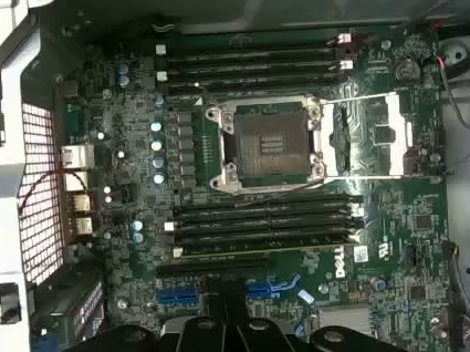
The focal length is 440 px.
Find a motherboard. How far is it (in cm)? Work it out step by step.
Location: (272, 159)
Edge pixels: (67, 199), (444, 192)
Apparent size = √((444 − 67)² + (199 − 192)²) = 377 px
Actual size ≈ 30.6 cm
Distance = focal length × actual size / apparent size = 440 × 30.6 / 377 = 35.7 cm
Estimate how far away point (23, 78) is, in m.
0.222
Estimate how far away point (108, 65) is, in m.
0.351
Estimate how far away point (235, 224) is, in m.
0.354
